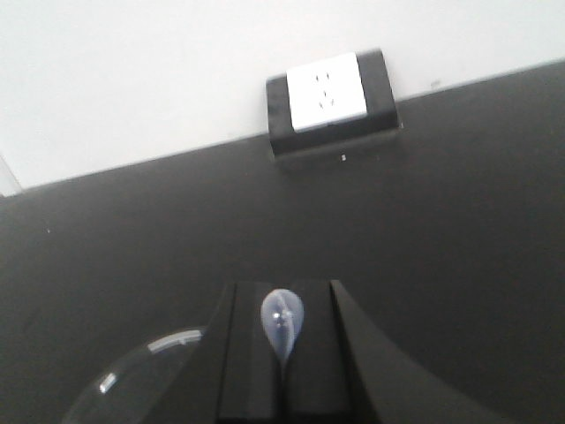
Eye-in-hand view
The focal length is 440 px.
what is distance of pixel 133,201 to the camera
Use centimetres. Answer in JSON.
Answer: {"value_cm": 54.7}
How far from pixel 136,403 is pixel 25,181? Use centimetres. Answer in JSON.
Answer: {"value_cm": 53.3}
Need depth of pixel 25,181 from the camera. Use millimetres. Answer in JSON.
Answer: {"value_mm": 678}
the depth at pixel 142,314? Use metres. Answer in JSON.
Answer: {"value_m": 0.358}
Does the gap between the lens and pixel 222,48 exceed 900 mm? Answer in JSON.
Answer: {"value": false}
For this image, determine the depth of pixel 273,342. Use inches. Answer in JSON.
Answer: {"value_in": 3.5}
